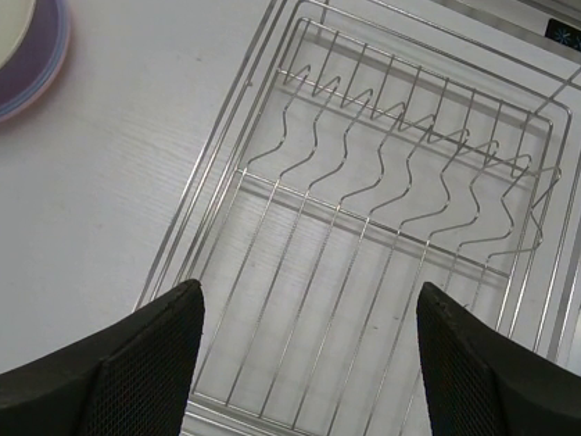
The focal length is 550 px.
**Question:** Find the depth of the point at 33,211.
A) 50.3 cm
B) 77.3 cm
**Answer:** A

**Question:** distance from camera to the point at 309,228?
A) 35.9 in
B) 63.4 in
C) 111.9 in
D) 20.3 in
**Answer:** D

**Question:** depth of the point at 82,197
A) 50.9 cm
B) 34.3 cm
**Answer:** A

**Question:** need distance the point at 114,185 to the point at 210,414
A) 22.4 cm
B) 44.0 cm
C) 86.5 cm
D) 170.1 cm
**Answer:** A

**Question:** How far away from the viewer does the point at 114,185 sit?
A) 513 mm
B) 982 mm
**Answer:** A

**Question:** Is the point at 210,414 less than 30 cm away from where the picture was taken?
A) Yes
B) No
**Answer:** B

